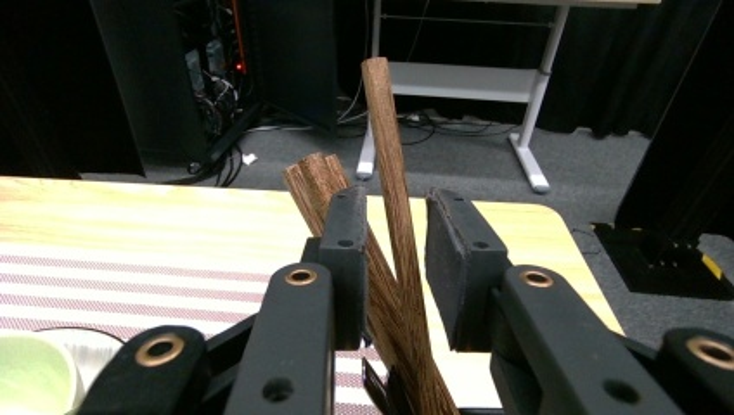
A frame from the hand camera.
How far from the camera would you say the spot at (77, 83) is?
116.9 cm
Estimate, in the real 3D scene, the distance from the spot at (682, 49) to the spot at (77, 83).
238.3 cm
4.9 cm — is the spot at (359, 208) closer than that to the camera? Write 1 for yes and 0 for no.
0
